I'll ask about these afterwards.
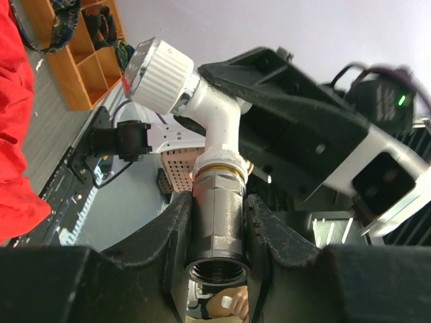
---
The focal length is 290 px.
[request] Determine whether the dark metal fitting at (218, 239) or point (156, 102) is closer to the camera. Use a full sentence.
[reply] Of the dark metal fitting at (218, 239) and point (156, 102), the lower depth value goes to the dark metal fitting at (218, 239).
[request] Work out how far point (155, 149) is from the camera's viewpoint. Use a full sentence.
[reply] The camera sees point (155, 149) at a depth of 62.4 centimetres.
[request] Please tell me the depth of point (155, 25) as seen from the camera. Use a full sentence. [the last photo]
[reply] Relative to the camera, point (155, 25) sits at a depth of 77.3 centimetres.
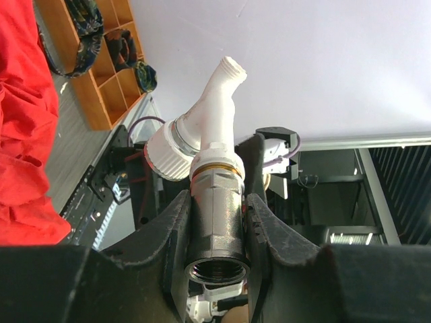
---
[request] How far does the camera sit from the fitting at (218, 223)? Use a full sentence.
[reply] The photo places the fitting at (218, 223) at a depth of 11.5 centimetres.
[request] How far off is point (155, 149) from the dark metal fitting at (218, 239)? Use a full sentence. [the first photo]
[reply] A straight line from the dark metal fitting at (218, 239) to point (155, 149) would be 53.1 centimetres long.
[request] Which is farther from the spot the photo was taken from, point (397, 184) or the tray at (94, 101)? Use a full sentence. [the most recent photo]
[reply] Given point (397, 184) and the tray at (94, 101), the farther one from the lens is point (397, 184).
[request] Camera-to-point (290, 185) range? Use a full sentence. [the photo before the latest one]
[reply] The z-distance from the camera to point (290, 185) is 21.9 centimetres.
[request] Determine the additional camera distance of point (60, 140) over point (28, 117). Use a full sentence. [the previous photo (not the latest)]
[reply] Taking point (28, 117) as the reference, point (60, 140) is farther away by 9.3 centimetres.
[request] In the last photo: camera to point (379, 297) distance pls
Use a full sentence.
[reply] Measured from the camera, point (379, 297) is 3.0 centimetres away.
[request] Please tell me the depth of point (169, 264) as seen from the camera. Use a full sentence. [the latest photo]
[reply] Point (169, 264) lies at roughly 7.4 centimetres from the camera.
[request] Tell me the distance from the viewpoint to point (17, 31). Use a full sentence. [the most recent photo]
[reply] The estimated depth of point (17, 31) from the camera is 41.4 centimetres.
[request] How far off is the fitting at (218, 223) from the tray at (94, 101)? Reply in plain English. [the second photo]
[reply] Straight-line distance, the tray at (94, 101) to the fitting at (218, 223): 53.9 centimetres.
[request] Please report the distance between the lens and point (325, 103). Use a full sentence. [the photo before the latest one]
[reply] The estimated depth of point (325, 103) from the camera is 19.1 centimetres.
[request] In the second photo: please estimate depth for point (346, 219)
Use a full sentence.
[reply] Point (346, 219) appears at a camera distance of 423.7 centimetres.
